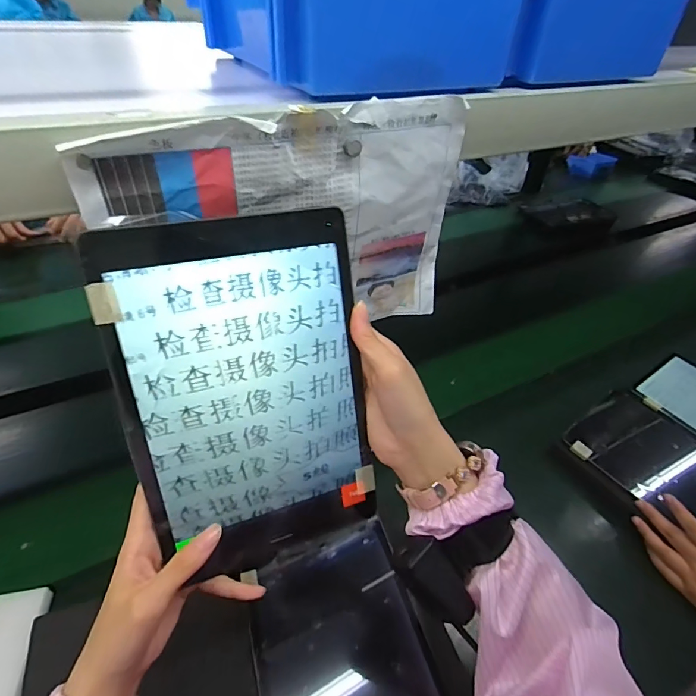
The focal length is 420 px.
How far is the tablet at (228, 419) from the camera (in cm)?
30.0
